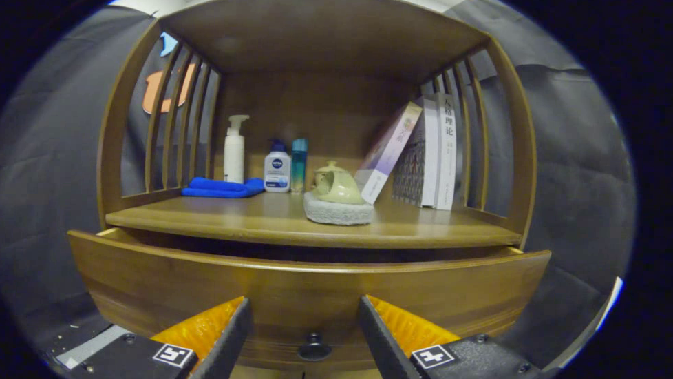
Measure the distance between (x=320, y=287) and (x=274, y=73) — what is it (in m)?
0.579

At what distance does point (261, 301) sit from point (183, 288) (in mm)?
60

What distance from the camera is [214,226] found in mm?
181

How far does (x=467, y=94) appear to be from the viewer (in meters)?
0.336

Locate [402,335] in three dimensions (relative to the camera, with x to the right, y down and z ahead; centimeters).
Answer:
(3.8, 8.3, 8.6)

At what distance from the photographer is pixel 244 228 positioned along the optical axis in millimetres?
184

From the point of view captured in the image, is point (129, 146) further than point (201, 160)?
Yes

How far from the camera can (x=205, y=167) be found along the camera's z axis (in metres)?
0.475

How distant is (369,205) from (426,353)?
0.185 metres

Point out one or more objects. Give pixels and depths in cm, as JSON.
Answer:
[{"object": "partly opened drawer", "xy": [302, 293], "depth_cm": 12.5}]

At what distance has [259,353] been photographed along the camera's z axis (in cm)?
12.2

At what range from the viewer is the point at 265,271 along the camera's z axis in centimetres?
12.1

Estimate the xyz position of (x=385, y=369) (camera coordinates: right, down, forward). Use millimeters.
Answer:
(28, 95, 68)

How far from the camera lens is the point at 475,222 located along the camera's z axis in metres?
0.282

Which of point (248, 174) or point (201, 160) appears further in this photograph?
point (248, 174)

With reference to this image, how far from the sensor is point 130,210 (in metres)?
0.196

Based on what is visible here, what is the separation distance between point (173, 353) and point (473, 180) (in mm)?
445

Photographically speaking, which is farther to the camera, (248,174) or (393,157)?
(248,174)
